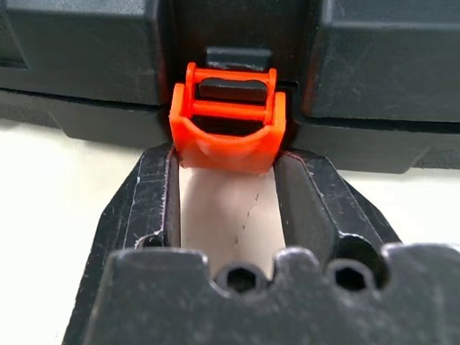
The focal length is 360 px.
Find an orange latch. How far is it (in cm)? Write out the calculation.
Pixel: (208, 147)
Endpoints: (170, 114), (285, 123)
Apparent size = √((285 - 170)² + (123 - 114)²) = 115 px
Real size ≈ 2.7 cm
Depth = focal length · real size / apparent size = 360 · 2.7 / 115 = 8.5 cm
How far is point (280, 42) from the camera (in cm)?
8.1
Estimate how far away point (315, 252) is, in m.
0.07
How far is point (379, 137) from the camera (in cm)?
9.0
